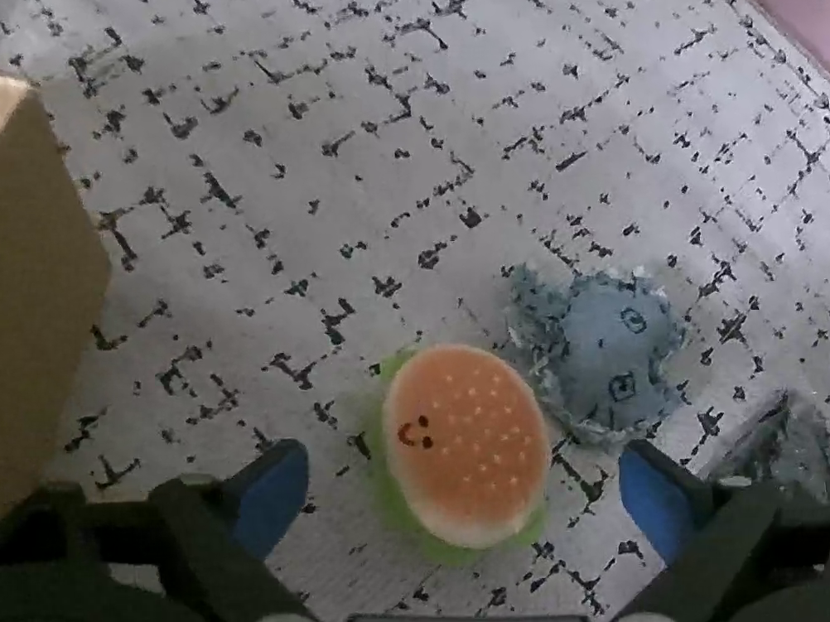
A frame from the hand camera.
Switching this landscape shot to portrait by rotating it 90 degrees to the left, is the plush burger above or below the blue plush octopus? Below
If the plush burger were pushed toward the left edge of the photo, would it get horizontally farther from the blue plush octopus? Yes
